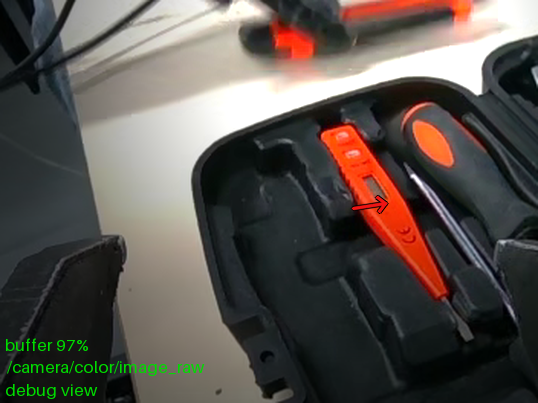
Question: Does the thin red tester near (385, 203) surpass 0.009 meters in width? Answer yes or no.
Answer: yes

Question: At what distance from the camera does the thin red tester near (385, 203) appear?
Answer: 0.254 meters

